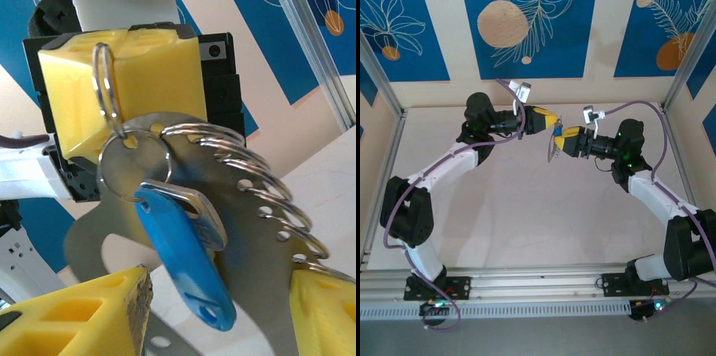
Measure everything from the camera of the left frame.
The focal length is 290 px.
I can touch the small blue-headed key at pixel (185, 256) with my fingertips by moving 1.0 cm left, 1.7 cm up and 0.7 cm back.
